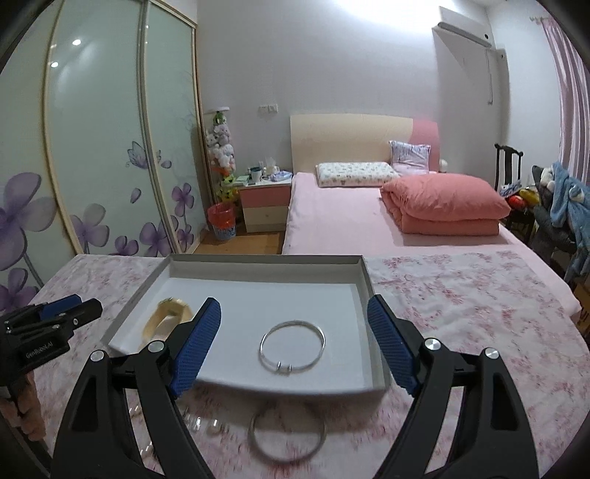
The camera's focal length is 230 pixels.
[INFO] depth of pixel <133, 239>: 114 cm
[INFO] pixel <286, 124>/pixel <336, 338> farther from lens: Pixel <286, 124>
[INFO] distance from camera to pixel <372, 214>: 127 cm
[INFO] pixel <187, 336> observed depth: 8 cm
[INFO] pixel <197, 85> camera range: 171 cm
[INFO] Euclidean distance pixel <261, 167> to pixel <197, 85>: 111 cm
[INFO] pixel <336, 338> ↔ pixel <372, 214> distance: 113 cm
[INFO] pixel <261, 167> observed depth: 210 cm
